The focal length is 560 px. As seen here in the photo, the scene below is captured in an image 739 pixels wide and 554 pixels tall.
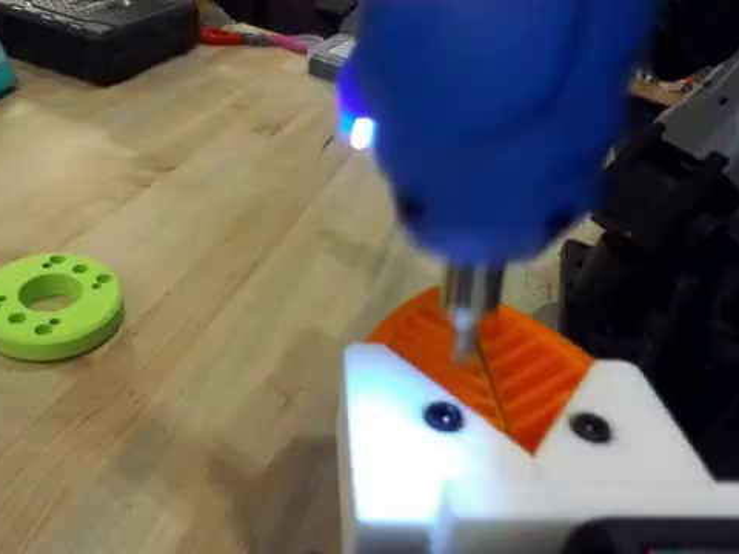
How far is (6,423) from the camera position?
290 millimetres

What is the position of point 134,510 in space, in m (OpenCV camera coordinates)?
(-0.118, 0.118, 0.272)

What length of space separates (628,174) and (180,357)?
324 millimetres

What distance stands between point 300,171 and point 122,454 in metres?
0.365

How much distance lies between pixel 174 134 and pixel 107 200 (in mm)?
150

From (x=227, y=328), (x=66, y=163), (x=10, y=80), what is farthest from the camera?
(x=10, y=80)

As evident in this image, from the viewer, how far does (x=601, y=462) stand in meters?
0.110

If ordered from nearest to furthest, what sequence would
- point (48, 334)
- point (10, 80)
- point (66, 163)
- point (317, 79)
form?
point (48, 334) → point (66, 163) → point (10, 80) → point (317, 79)

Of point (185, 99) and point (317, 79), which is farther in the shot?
point (317, 79)

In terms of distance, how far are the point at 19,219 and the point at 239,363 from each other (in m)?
0.227

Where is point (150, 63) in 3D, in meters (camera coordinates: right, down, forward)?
(-0.284, -0.276, 0.707)

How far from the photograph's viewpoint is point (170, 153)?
22.02 inches

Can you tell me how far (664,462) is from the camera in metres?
0.111

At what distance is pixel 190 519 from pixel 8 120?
1.550ft

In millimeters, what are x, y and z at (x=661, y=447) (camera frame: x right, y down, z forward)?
(56, 33, 115)

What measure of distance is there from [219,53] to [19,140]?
379mm

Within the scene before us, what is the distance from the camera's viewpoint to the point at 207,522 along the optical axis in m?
0.277

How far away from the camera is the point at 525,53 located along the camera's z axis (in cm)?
7.9

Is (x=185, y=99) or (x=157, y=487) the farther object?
(x=185, y=99)

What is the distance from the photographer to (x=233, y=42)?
2.792 feet

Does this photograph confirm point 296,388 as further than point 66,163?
No

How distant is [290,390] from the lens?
14.04 inches

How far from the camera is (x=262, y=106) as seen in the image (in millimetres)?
699
